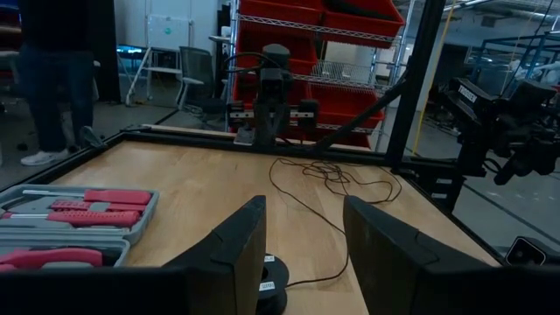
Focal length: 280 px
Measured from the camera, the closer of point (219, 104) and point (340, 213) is point (340, 213).
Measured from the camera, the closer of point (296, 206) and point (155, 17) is point (296, 206).
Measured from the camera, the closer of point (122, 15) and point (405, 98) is point (405, 98).
